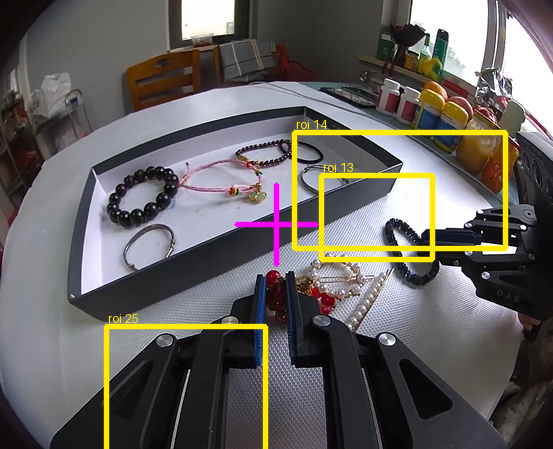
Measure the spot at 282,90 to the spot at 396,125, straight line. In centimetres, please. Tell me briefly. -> About 30.0 centimetres.
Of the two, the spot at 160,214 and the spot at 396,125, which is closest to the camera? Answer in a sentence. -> Pretty sure it's the spot at 160,214.
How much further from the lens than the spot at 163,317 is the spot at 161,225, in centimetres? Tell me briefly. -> About 4.4 centimetres.
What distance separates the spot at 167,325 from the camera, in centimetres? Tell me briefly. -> Estimated at 11.6 centimetres.
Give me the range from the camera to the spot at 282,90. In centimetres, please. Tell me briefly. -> Approximately 47.5 centimetres.
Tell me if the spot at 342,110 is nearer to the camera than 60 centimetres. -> Yes
